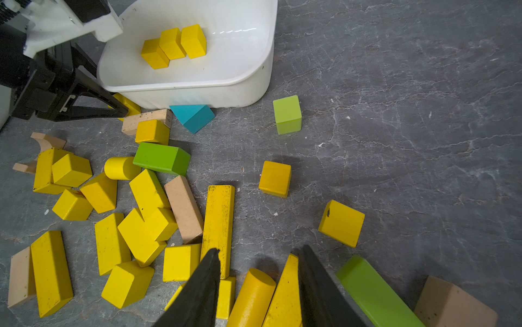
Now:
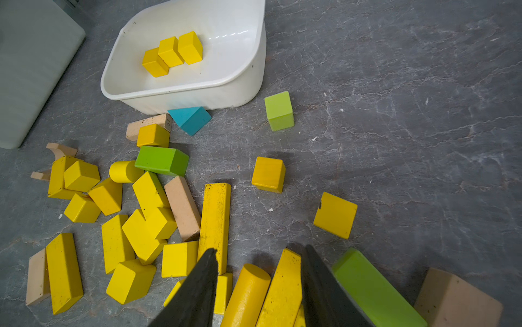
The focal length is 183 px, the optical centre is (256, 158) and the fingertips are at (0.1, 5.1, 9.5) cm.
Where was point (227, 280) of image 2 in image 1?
[231, 285]
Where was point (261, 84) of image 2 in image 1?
[268, 85]
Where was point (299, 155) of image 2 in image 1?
[305, 160]
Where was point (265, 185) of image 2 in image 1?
[272, 190]
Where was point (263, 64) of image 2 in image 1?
[270, 65]
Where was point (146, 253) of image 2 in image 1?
[144, 255]
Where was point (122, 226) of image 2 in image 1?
[118, 226]
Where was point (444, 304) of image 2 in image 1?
[445, 312]
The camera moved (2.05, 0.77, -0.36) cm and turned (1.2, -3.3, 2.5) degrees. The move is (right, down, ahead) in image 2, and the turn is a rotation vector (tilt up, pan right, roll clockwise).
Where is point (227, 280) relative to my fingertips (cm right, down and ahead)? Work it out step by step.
Same point in image 1: (231, 285)
Lens distortion: small
Corrected for the turn = (231, 285) rotated by (-1.2, 3.3, -2.5) degrees = (247, 291)
Parallax in x = 247 − 227 = 20 px
Pixels from centre = 247 − 256 = -9 px
Depth = (focal length × move right − pixels from centre × move ahead) / parallax = (183 × 2.05 − (-9) × (-0.36)) / 20 = (375.15 − 3.24) / 20 = 371.91 / 20 = 18.6 cm
Right of the camera ≈ -2.9 cm
Down from the camera ≈ 11.6 cm
From the fingertips = (right, down, depth) − fingertips = (-2.9, 11.6, 18.6) − (0.1, 5.1, 9.5) = (-3.0, 6.5, 9.1) cm
Is that point where the fingertips would close? no
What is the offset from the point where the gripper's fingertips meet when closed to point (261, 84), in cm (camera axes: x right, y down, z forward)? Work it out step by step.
Same point in image 1: (268, 85)
Lens distortion: small, but non-square pixels can throw off triangulation
Estimated depth ≈ 25.3 cm
Right of the camera ≈ 0.6 cm
Down from the camera ≈ -9.5 cm
From the fingertips = (right, down, depth) − fingertips = (0.6, -9.5, 25.3) − (0.1, 5.1, 9.5) = (0.5, -14.6, 15.8) cm
Is that point where the fingertips would close? no
